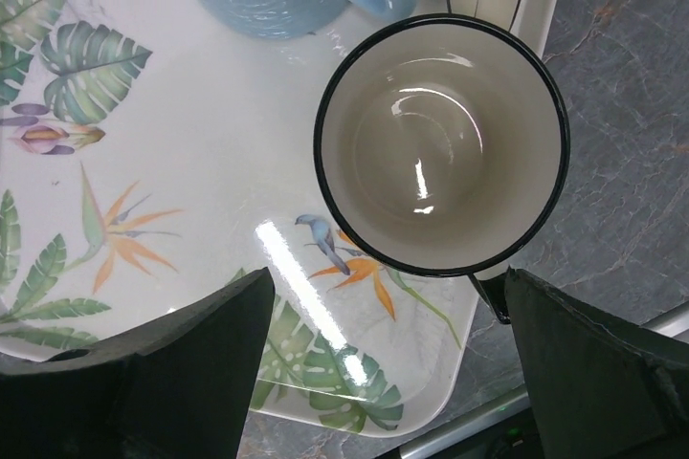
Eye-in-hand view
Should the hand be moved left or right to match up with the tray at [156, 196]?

left

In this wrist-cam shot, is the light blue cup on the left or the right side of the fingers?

left

